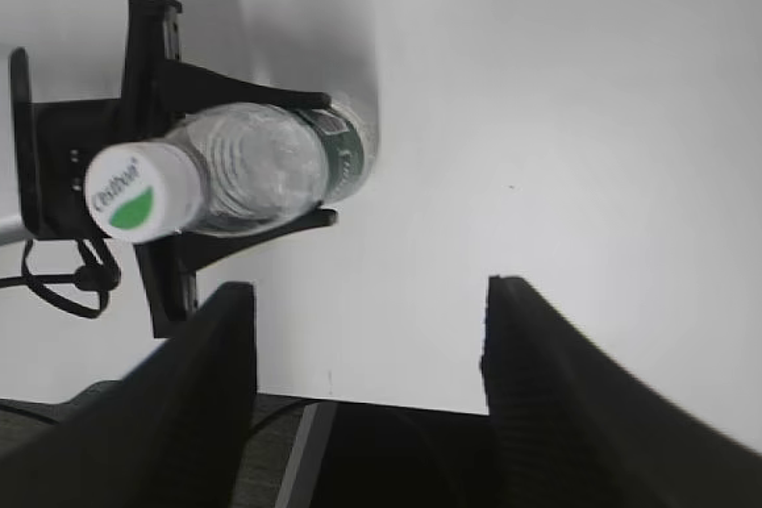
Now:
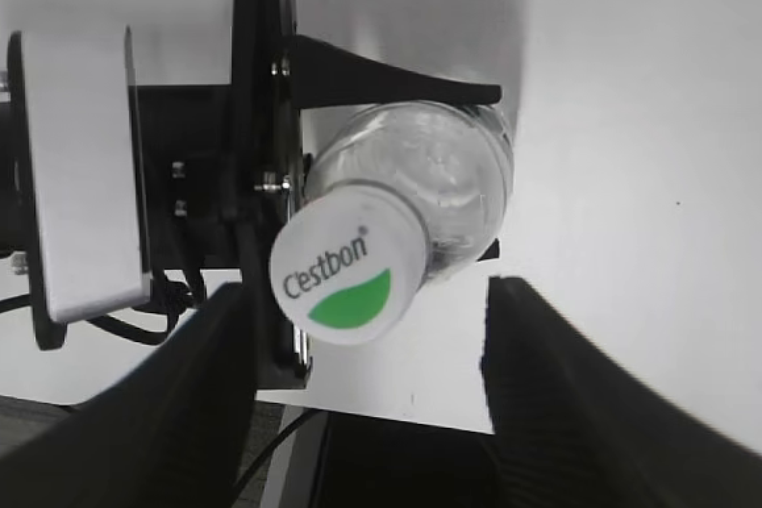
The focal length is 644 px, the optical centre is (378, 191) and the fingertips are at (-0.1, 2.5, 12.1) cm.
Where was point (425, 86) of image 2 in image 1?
[263, 94]
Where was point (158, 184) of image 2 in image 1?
[62, 166]
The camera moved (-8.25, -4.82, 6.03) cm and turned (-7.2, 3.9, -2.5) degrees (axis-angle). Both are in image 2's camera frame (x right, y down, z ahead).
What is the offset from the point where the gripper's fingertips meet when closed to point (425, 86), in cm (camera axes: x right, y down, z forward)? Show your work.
Match in image 1: (263, 94)
Lens distortion: small
With the camera's turn undone = (263, 94) rotated by (7.2, -3.9, 2.5) degrees = (220, 1)
Disparity in x = 220 − 425 = -205 px
Pixels from centre = 220 − 378 = -158 px
Depth = (focal length × move right − pixels from centre × move ahead) ÷ disparity = (644 × (-8.25) − (-158) × 6.03) ÷ (-205) = (-5313 − (-952.74)) ÷ (-205) = -4360.26 ÷ (-205) = 21.3 cm
Right of the camera = (x − centre x) × depth ÷ focal length = (425 − 378) × 21.3 ÷ 644 = 1.6 cm
Down from the camera = (y − centre y) × depth ÷ focal length = (86 − 191) × 21.3 ÷ 644 = -3.5 cm
Offset = (right, down, depth) − fingertips = (1.6, -3.5, 21.3) − (-0.1, 2.5, 12.1) = (1.7, -6.0, 9.2) cm
Between the fingers? no
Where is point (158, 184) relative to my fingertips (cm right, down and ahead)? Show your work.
Match in image 1: (62, 166)
Lens distortion: small
With the camera's turn undone = (62, 166) rotated by (7.2, -3.9, 2.5) degrees = (4, 66)
Disparity in x = 4 − 158 = -154 px
Pixels from centre = 4 − 378 = -374 px
Depth = (focal length × move right − pixels from centre × move ahead) ÷ disparity = (644 × (-8.25) − (-374) × 6.03) ÷ (-154) = (-5313 − (-2255.22)) ÷ (-154) = -3057.78 ÷ (-154) = 19.9 cm
Right of the camera = (x − centre x) × depth ÷ focal length = (158 − 378) × 19.9 ÷ 644 = -6.8 cm
Down from the camera = (y − centre y) × depth ÷ focal length = (184 − 191) × 19.9 ÷ 644 = -0.2 cm
Offset = (right, down, depth) − fingertips = (-6.8, -0.2, 19.9) − (-0.1, 2.5, 12.1) = (-6.7, -2.7, 7.8) cm
Between the fingers? no
